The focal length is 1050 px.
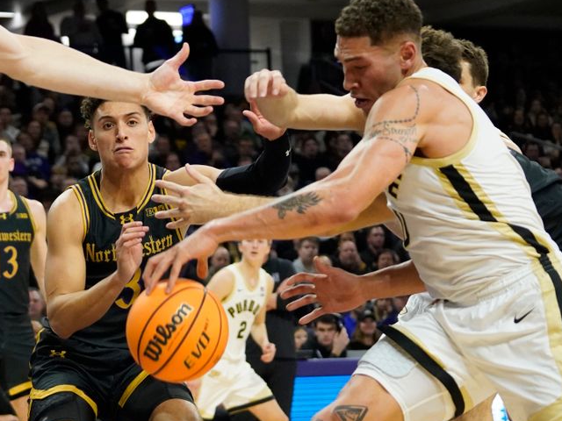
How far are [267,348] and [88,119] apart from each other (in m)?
3.48

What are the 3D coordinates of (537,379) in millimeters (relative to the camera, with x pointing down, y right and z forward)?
(581, 883, 3582)

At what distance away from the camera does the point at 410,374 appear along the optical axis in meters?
3.74

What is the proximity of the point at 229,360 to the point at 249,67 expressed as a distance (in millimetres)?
9495

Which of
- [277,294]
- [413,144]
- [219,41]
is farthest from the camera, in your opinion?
[219,41]

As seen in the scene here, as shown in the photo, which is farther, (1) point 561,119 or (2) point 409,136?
(1) point 561,119

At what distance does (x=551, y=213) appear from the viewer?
4.81m

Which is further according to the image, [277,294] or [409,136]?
[277,294]

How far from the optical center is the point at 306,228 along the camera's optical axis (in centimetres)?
348

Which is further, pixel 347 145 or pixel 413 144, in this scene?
pixel 347 145

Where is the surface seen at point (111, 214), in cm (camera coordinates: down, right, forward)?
(2, -77, 474)

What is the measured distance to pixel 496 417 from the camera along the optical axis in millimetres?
7728

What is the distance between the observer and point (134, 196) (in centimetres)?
482

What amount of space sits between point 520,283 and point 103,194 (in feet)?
6.65

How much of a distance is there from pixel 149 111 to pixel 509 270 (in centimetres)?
199

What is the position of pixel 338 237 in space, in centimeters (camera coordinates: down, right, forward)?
(30, 64, 1171)

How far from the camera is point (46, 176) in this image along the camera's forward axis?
11682mm

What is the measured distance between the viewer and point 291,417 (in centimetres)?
853

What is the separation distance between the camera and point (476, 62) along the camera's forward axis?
5.13m

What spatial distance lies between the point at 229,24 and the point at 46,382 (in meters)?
13.2

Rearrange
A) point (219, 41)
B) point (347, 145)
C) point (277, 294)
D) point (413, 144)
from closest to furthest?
point (413, 144)
point (277, 294)
point (347, 145)
point (219, 41)

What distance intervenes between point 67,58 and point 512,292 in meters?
1.80

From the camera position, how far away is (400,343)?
3.83 metres
